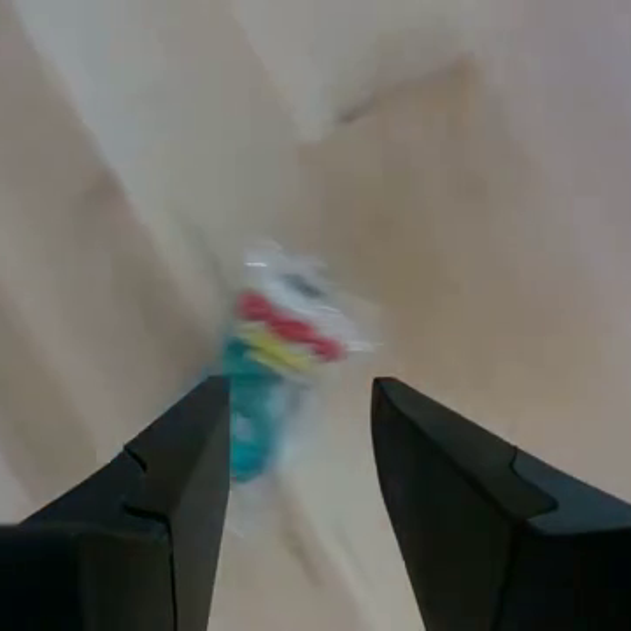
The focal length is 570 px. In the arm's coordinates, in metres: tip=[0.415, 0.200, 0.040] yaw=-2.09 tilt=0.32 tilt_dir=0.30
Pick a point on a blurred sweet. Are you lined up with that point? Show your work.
Blurred sweet: pixel (274, 358)
Going straight down, the gripper lands at: (337, 367)
Offset right in the picture ≈ -0.016 m
Offset up in the picture ≈ 0.004 m
Picture right, in the arm's axes = (cos(yaw), sin(yaw)) = (cos(-2.09), sin(-2.09)) = (-0.496, -0.868)
Picture up, in the arm's axes = (-sin(yaw), cos(yaw)) = (0.868, -0.496)
Move = offset right × picture right + offset up × picture up = -0.016 × (-0.496, -0.868) + 0.004 × (0.868, -0.496) = (0.011, 0.012) m
Goal = tip + move = (0.415, 0.200) + (0.011, 0.012) = (0.426, 0.212) m
Distance to move = √(0.011² + 0.012²) = 0.016 m
Lined up (within 0.02 m)? 0.016 < 0.02, so yes
